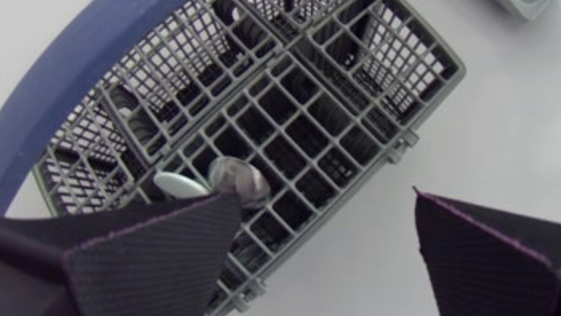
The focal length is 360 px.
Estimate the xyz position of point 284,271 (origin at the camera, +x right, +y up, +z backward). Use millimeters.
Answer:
(1, -90, -277)

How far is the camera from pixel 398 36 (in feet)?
0.56

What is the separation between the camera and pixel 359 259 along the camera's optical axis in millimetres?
274

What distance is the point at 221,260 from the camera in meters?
0.10

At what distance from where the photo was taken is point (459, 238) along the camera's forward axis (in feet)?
0.24

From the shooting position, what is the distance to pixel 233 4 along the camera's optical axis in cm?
18.5

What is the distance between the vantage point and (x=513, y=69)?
28.5cm

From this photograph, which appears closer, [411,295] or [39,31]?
[411,295]

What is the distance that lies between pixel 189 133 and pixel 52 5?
316 millimetres

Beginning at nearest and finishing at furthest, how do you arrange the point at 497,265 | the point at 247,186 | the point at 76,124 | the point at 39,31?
1. the point at 497,265
2. the point at 247,186
3. the point at 76,124
4. the point at 39,31

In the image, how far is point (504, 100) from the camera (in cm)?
28.2

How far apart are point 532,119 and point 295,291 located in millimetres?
261

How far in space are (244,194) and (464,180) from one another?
8.15 inches

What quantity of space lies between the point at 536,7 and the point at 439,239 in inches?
12.15

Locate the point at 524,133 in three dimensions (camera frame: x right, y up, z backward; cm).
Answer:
(22.0, 1.6, -27.6)

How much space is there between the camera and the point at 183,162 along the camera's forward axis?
0.17m

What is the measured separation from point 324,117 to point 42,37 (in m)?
0.34

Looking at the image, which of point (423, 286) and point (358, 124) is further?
point (423, 286)

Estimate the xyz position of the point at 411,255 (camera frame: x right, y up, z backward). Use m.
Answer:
(0.101, -0.081, -0.271)

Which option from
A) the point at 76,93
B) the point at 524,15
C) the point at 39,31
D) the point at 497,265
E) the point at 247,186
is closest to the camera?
the point at 497,265

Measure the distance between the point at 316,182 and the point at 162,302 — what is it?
0.11 metres

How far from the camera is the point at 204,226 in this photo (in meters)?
0.09

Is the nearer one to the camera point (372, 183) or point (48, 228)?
point (48, 228)
